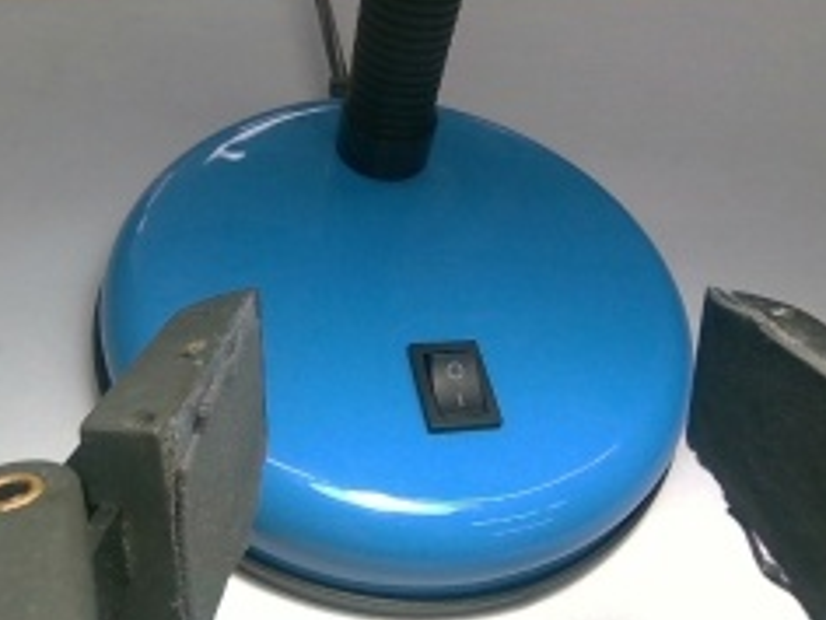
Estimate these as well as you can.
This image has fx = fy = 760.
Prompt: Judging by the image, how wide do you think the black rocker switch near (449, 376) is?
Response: 1.3 cm.

